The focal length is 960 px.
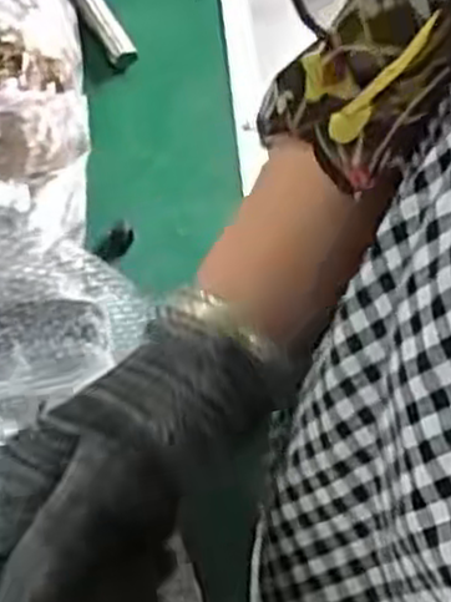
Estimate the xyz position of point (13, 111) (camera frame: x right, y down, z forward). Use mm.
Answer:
(-122, -109, 537)

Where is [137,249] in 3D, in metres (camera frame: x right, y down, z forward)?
(-0.057, -0.033, 0.610)

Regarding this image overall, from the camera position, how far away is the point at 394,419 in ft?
0.848

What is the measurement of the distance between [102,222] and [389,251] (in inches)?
14.59

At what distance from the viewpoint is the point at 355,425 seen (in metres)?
0.290

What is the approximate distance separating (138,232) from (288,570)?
319 mm

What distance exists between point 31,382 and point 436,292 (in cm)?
30.9

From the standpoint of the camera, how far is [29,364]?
0.498 meters

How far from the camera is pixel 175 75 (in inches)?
26.05

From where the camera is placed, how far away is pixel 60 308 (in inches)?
20.21

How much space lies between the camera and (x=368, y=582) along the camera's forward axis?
1.028 feet

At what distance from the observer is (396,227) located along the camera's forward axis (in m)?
0.260

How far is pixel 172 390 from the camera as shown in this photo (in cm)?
32.3

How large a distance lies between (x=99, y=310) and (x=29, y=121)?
0.120 m

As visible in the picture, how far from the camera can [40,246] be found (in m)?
0.560

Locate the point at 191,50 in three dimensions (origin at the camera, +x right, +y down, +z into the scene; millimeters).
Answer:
(-25, -178, 670)
